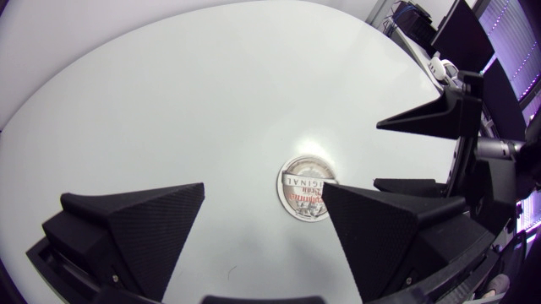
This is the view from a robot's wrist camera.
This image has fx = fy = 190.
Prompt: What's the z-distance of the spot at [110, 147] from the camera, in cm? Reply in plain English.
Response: The depth of the spot at [110, 147] is 22.7 cm.

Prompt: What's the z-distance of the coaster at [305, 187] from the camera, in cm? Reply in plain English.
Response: The depth of the coaster at [305, 187] is 26.1 cm.

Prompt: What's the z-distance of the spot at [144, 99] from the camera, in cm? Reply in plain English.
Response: The depth of the spot at [144, 99] is 27.8 cm.

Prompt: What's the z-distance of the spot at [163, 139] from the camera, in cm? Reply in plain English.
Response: The depth of the spot at [163, 139] is 25.3 cm.

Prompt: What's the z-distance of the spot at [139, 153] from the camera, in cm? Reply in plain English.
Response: The depth of the spot at [139, 153] is 23.5 cm.

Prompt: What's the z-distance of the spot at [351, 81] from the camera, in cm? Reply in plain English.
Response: The depth of the spot at [351, 81] is 40.8 cm.

